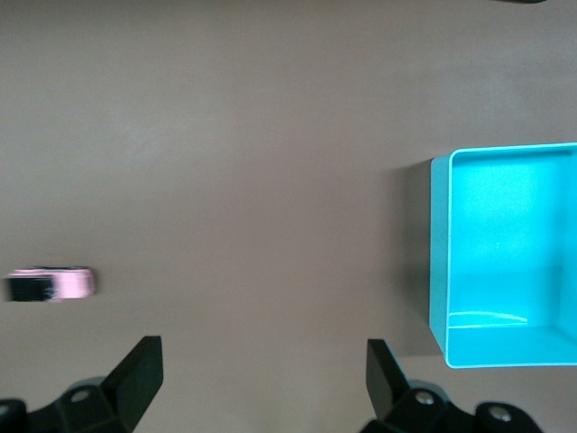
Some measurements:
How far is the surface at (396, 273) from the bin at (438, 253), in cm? My estimate is 8.8 cm.
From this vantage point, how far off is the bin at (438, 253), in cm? Close to 53.6 cm.
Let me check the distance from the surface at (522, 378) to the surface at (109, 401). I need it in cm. About 72.5 cm, straight-line.
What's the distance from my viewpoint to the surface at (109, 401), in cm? It's roughly 11.1 cm from the lens.
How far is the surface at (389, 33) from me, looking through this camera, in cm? Maybe 53.9 cm.
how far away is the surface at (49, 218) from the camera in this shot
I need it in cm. Looks like 61.3 cm.
